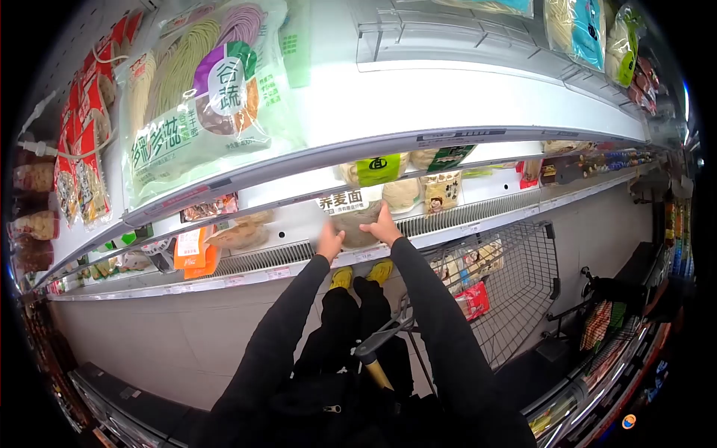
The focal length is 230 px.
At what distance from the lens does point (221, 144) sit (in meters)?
0.153

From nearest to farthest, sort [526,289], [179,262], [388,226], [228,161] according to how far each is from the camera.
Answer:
[228,161] → [388,226] → [179,262] → [526,289]

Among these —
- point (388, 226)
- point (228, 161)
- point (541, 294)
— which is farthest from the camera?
point (541, 294)

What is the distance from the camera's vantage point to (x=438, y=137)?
18.2 cm

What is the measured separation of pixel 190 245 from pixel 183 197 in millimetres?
656

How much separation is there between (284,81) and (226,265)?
3.092 feet

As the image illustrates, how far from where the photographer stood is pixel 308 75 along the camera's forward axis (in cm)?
16.6

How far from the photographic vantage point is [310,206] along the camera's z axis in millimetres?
844

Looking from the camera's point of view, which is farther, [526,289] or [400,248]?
[526,289]

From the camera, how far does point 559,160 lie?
689 millimetres

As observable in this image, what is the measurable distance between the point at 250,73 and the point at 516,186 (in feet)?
3.580

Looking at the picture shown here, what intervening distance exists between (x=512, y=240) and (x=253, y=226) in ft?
3.396

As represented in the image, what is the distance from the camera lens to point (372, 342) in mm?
391

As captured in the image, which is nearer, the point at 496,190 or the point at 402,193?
the point at 402,193

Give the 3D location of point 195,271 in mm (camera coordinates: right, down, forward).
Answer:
(-590, 172, 653)

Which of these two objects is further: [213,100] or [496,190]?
[496,190]

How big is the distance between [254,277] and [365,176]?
2.239 feet

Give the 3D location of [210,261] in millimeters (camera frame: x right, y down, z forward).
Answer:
(-514, 131, 659)

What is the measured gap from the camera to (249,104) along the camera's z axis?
0.151 meters

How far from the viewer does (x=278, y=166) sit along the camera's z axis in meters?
0.179

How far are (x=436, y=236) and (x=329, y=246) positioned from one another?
508mm

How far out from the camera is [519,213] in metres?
0.887

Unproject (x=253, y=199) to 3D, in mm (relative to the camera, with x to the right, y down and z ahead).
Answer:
(-240, -54, 479)
